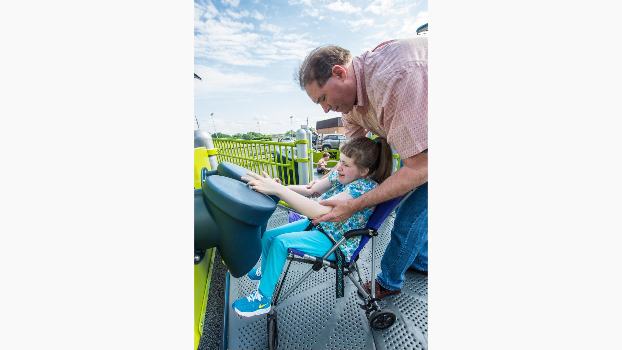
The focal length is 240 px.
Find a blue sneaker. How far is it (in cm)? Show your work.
Position in the image: (252, 304)
Endpoints: (233, 308), (271, 301)
Size in pixels = √((271 - 233)² + (308 - 301)²) = 39 px
Real size ≈ 18.7 cm
Depth = focal length × real size / size in pixels = 240 × 18.7 / 39 = 115.1 cm
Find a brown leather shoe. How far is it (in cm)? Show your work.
Position in the image: (378, 290)
Endpoints: (357, 291), (398, 293)
Size in pixels = √((398 - 357)² + (293 - 291)²) = 41 px
Real size ≈ 25.0 cm
Depth = focal length × real size / size in pixels = 240 × 25.0 / 41 = 146.3 cm
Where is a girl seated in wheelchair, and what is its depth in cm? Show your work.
Position in the image: (314, 241)
Endpoints: (233, 308), (384, 137)
Size in pixels = √((384 - 233)² + (308 - 137)²) = 228 px
Real size ≈ 115.7 cm
Depth = focal length × real size / size in pixels = 240 × 115.7 / 228 = 121.8 cm
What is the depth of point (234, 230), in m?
0.839
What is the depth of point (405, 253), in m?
1.314
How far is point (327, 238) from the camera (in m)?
1.195
